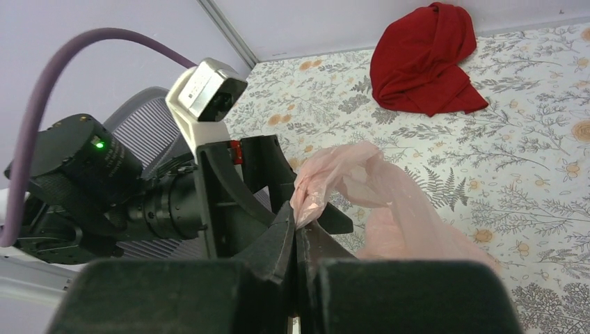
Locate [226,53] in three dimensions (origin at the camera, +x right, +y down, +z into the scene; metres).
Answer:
(-0.236, -0.387, 0.990)

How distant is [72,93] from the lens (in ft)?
2.258

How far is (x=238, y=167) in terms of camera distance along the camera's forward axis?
250 mm

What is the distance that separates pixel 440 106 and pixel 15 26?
85.0 centimetres

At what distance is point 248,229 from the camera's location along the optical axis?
193 millimetres

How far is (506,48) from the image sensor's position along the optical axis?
0.557 metres

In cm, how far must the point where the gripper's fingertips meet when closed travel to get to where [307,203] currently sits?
3.3

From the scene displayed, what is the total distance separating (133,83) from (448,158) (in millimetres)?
769

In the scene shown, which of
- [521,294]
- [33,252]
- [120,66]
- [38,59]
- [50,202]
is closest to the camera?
[50,202]

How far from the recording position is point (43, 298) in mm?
583

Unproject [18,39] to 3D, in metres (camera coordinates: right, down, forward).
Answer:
(-0.571, -0.268, 0.610)

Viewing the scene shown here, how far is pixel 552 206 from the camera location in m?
0.385

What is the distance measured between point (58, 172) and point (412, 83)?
58.0 centimetres

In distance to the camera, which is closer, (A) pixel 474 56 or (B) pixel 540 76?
(B) pixel 540 76

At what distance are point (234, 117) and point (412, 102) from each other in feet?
1.722

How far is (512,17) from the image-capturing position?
0.572m

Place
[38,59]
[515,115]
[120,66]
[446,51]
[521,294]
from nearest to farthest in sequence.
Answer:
[521,294] < [515,115] < [446,51] < [38,59] < [120,66]

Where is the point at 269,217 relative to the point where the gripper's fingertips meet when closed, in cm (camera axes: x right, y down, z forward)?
(-1.7, 1.1, 4.0)

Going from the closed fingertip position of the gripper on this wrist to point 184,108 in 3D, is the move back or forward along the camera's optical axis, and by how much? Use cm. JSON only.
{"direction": "forward", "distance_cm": 7.0}

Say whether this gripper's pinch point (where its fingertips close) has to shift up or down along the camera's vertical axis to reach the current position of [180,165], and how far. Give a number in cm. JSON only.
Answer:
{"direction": "up", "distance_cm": 2.3}

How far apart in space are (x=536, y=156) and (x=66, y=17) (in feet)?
3.098

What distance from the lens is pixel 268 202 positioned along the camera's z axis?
11.80 inches

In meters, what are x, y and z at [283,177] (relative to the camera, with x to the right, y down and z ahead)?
(-0.014, 0.007, 0.288)

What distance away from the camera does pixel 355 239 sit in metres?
0.494

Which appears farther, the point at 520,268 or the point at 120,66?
the point at 120,66

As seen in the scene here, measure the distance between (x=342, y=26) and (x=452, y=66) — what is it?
0.320 m

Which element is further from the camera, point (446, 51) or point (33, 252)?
point (446, 51)
